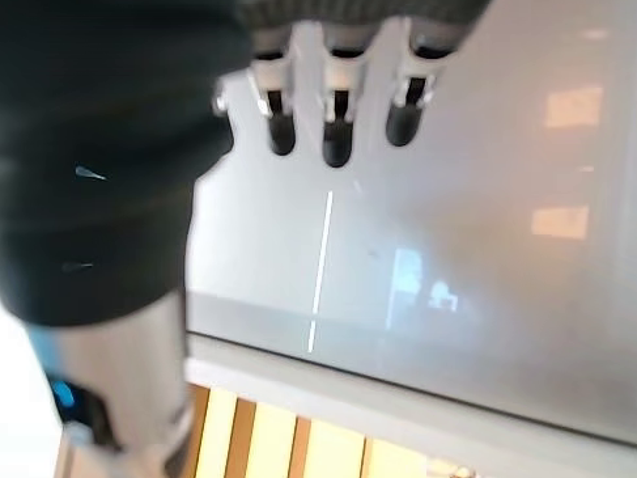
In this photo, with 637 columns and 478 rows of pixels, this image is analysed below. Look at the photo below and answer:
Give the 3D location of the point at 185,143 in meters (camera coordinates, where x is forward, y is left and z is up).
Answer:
(0.056, 0.018, 0.013)

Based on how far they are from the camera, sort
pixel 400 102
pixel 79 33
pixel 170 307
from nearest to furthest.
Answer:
pixel 79 33 < pixel 170 307 < pixel 400 102

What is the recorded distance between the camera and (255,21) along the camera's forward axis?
0.228ft

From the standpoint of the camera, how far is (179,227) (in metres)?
0.063

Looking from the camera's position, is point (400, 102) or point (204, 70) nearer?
point (204, 70)

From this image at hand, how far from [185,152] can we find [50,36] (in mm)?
20

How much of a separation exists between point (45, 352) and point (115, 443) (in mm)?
27

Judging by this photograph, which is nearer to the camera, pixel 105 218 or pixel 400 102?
pixel 105 218

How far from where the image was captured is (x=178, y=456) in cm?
8.9

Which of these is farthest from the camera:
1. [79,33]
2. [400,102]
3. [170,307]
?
[400,102]

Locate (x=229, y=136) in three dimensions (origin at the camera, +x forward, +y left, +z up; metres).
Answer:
(0.063, 0.014, 0.016)

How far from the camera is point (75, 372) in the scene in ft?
0.209

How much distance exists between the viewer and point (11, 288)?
0.055 meters

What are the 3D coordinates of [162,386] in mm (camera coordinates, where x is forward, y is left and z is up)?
(75, 30, -28)

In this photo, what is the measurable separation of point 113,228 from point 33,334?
2.4cm

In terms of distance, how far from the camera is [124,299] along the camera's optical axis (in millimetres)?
61

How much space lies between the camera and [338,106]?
167 millimetres

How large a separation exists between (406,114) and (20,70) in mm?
151

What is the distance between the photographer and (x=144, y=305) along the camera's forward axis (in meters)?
0.064

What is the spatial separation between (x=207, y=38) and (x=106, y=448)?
76mm

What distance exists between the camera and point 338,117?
173 millimetres

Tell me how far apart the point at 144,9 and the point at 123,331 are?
46 mm

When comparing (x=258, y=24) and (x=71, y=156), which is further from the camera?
(x=258, y=24)
